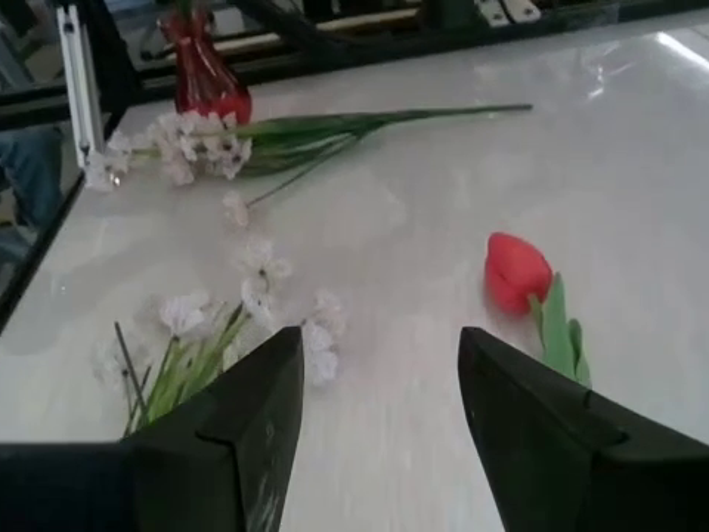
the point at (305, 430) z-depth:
230 mm
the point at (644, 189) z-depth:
314 mm
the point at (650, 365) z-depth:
230 mm
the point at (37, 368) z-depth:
279 mm
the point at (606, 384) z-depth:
226 mm
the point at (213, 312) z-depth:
246 mm
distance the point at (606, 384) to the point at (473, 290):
82 mm
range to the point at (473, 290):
276 mm
